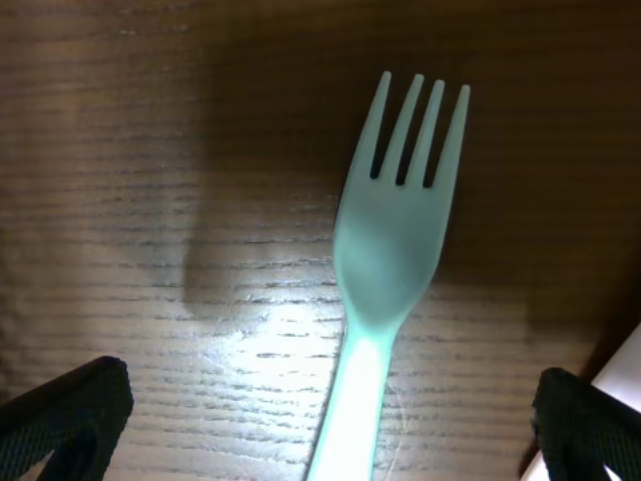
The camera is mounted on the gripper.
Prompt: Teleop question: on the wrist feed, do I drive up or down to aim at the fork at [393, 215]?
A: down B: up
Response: B

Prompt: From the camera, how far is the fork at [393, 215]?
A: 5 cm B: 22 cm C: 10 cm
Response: C

